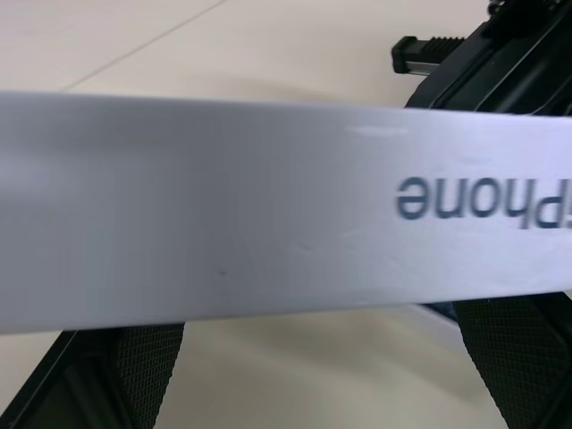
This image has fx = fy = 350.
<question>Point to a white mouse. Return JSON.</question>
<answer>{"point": null}</answer>
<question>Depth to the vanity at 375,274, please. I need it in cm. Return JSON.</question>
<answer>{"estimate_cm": null}</answer>
